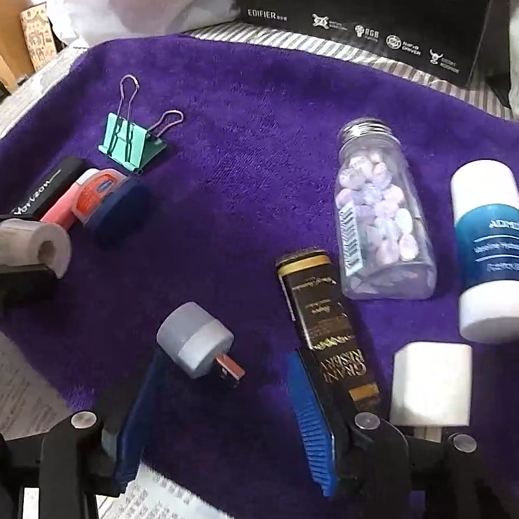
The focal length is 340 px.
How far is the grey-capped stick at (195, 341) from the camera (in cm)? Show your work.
Actual span ≈ 3.5 cm
Opposite edges: (168, 316), (238, 379)
Span in the image = √((238 - 168)² + (379 - 316)²) = 94 px
Distance from the camera = focal length × actual span / span in the image = 340 × 3.5 / 94 = 12.7 cm
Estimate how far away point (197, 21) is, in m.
0.261
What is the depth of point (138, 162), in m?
0.183
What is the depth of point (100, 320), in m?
0.153
